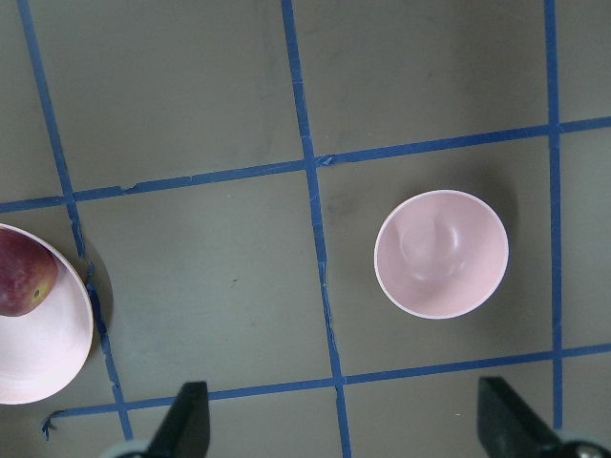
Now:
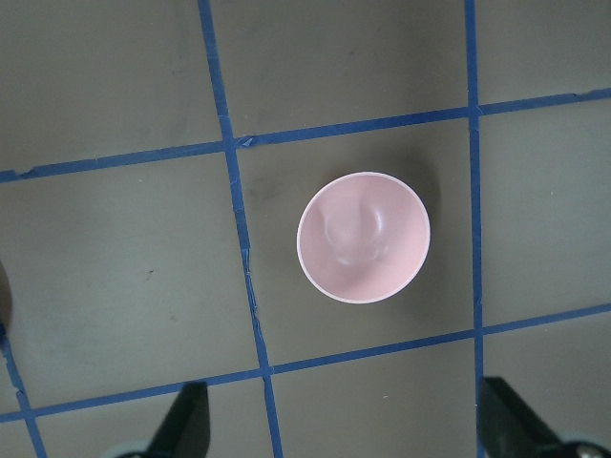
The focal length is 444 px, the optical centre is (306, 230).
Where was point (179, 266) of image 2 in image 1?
[260, 276]
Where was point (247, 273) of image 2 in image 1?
[323, 285]
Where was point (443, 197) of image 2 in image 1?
[521, 215]
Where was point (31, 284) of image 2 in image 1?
[130, 289]
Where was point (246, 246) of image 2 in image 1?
[323, 259]
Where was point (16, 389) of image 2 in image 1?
[112, 383]
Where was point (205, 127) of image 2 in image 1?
[289, 147]
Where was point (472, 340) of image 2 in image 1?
[550, 362]
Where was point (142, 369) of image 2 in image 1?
[223, 372]
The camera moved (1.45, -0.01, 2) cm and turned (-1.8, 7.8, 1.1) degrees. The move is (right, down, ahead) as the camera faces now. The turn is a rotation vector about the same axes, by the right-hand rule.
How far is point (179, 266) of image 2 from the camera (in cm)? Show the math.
Match in image 1: (260, 276)
Lens distortion: small
Without the rotation = (260, 276) rotated by (1.8, -7.8, -1.1) degrees = (199, 264)
Parallax in x = 199 - 179 = 20 px
Pixels from centre = 199 - 306 = -107 px
Depth = (focal length * move right - pixels from centre * move ahead) / parallax = (444 * 1.45 - (-107) * 2) / 20 = (643.8 - (-214)) / 20 = 857.8 / 20 = 42.9 cm
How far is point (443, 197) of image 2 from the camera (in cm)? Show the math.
Match in image 1: (521, 215)
Lens distortion: small
Without the rotation = (521, 215) rotated by (1.8, -7.8, -1.1) degrees = (450, 199)
Parallax in x = 450 - 443 = 7 px, too small to triangulate
Estimated depth ≈ 44.4 cm
